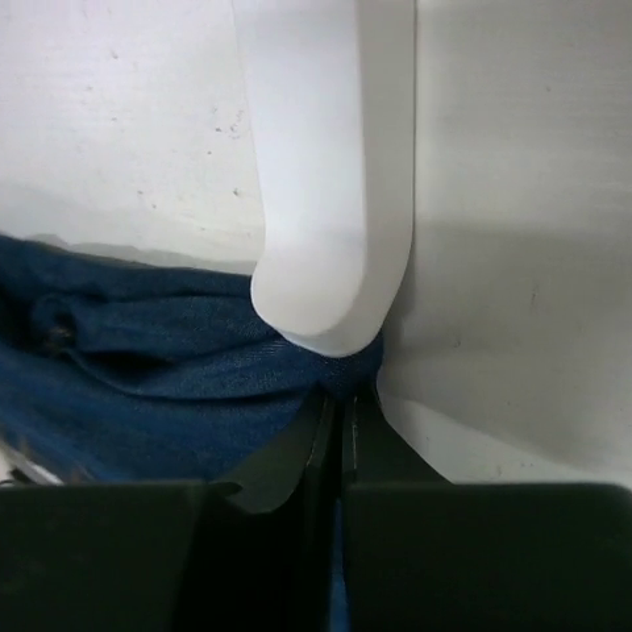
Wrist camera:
Lateral shift needed to align the end effector with the white bar at pixel (329, 171)? Answer in a sentence.
Answer: In the left-right direction, the white bar at pixel (329, 171) is displaced from the claw by 0.2 centimeters left.
